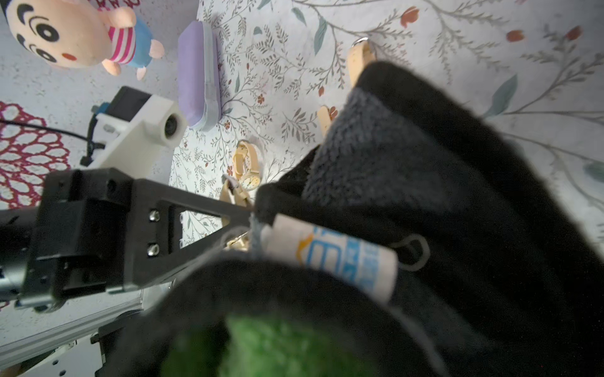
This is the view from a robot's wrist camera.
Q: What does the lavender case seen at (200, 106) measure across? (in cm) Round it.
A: Just about 7 cm.
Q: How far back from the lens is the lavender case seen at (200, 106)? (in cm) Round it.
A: It's about 35 cm away.
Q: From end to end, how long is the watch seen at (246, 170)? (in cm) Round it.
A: 7 cm.
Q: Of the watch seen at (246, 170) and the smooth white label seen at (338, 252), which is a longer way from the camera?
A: The watch sits farther back.
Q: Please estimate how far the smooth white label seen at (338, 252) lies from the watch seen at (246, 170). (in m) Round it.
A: Somewhere around 0.28 m.
